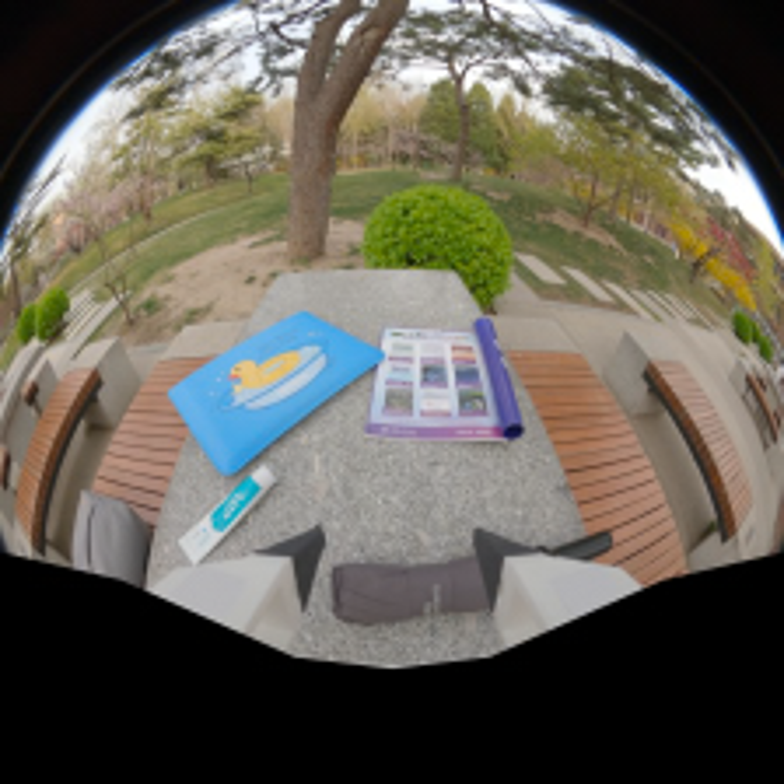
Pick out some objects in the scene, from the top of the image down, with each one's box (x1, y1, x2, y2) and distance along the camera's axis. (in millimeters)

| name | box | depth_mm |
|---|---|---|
| round green bush | [364, 186, 514, 308] | 1554 |
| purple magazine | [364, 318, 525, 441] | 509 |
| purple cylindrical tube | [476, 318, 525, 441] | 419 |
| wooden bench | [508, 350, 686, 584] | 726 |
| wooden bench | [91, 357, 210, 525] | 724 |
| toothpaste tube | [178, 466, 276, 564] | 346 |
| dark gray folded umbrella | [332, 556, 490, 626] | 234 |

